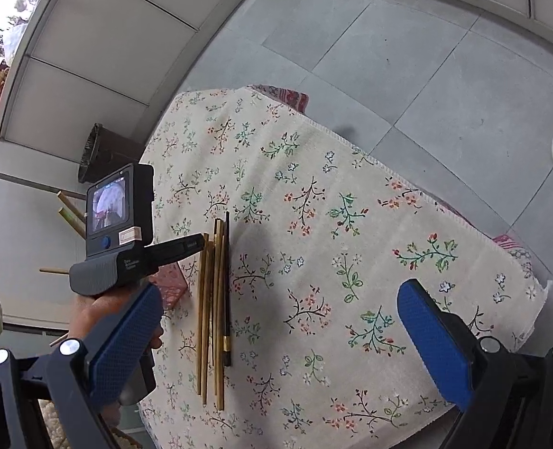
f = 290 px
Prompt: Length of the straight line joining point (x=85, y=155) and point (x=325, y=62)?
1. 109cm 2. 158cm
Response: 1

Prompt: Please determine how far apart point (x=159, y=110) and point (x=505, y=206) are.
1. 268cm 2. 134cm
Response: 2

Prompt: Report the point-to-point distance between point (x=215, y=200) and point (x=50, y=53).
1. 466cm 2. 107cm 3. 224cm
Response: 2

Prompt: Pick the farther one: point (x=505, y=206) or point (x=85, y=155).
1. point (x=505, y=206) 2. point (x=85, y=155)
Response: 2

Prompt: Find out if point (x=215, y=200) is farther than 68cm from the camera
1. No 2. Yes
Response: 1

